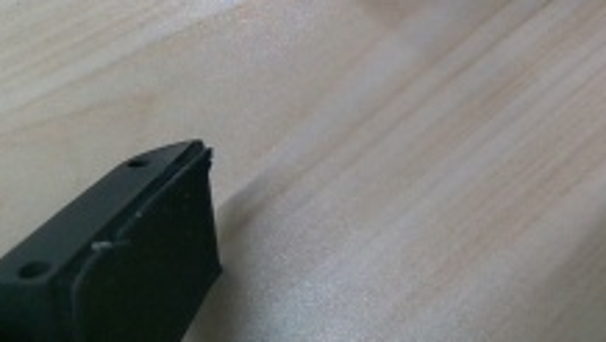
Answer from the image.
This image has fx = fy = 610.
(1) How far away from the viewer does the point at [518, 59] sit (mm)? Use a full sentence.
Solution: The camera sees the point at [518, 59] at a depth of 113 mm.
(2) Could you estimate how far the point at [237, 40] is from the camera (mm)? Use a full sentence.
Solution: Relative to the camera, the point at [237, 40] sits at a depth of 125 mm.
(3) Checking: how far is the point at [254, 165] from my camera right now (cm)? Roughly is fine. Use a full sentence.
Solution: The z-distance from the camera to the point at [254, 165] is 11 cm.
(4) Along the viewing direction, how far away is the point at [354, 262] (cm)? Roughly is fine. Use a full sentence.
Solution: From the viewpoint of this photo, the point at [354, 262] is 10 cm away.
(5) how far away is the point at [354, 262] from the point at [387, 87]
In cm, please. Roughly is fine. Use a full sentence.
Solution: The direct distance between the point at [387, 87] and the point at [354, 262] works out to 3 cm.
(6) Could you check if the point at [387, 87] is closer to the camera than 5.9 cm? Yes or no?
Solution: no
